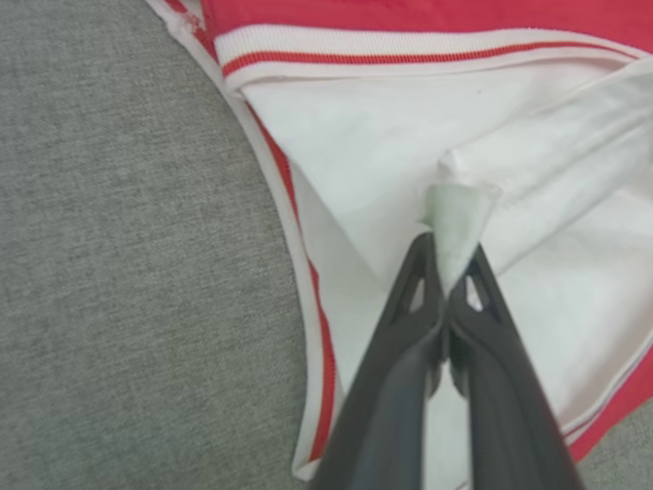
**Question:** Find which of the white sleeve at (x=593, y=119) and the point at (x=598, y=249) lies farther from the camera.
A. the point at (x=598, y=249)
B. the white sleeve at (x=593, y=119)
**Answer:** A. the point at (x=598, y=249)

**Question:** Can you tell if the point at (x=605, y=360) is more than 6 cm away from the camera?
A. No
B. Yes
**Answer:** B. Yes

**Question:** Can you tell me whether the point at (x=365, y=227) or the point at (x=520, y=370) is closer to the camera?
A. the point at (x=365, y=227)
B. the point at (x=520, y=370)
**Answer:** B. the point at (x=520, y=370)

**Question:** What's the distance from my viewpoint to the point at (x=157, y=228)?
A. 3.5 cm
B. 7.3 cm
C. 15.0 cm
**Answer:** C. 15.0 cm

